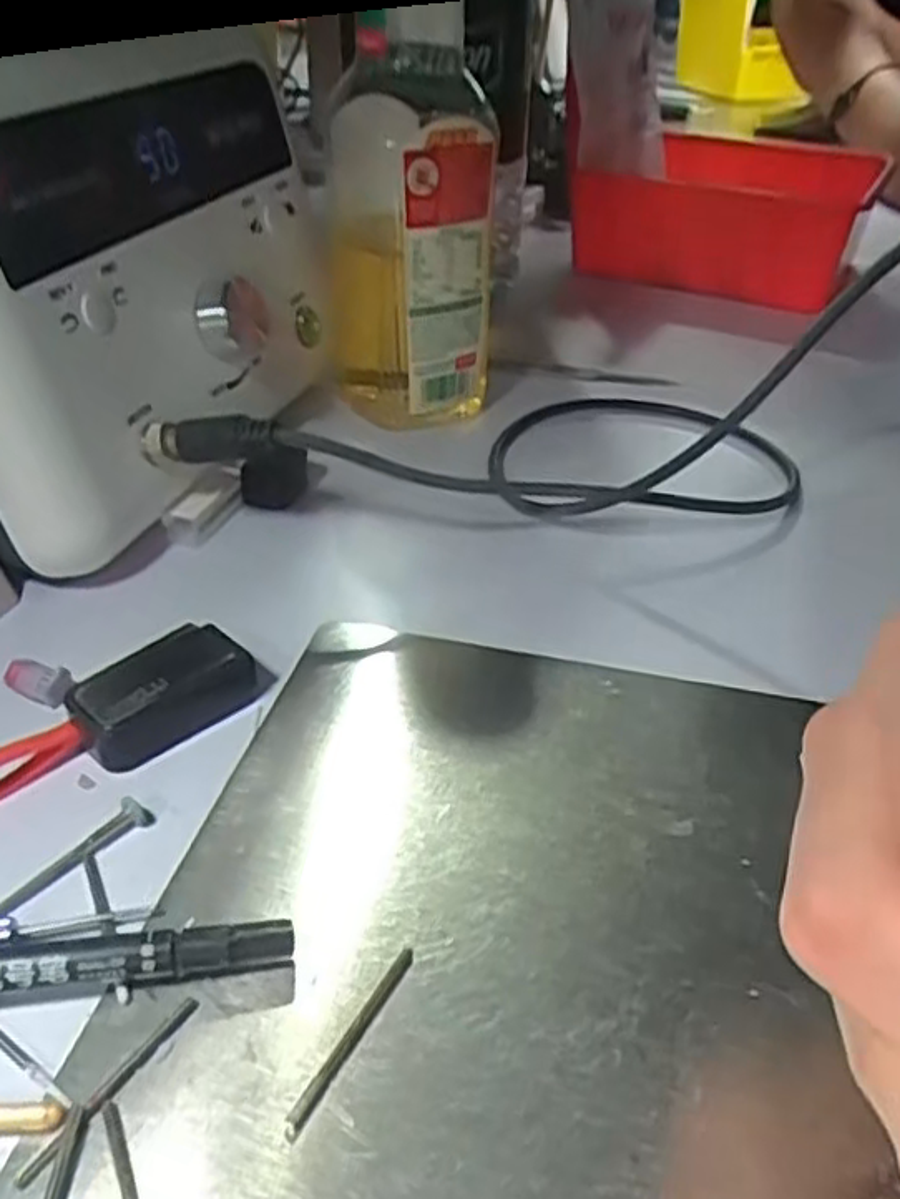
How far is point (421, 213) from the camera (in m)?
0.382
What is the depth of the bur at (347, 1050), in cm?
19.8
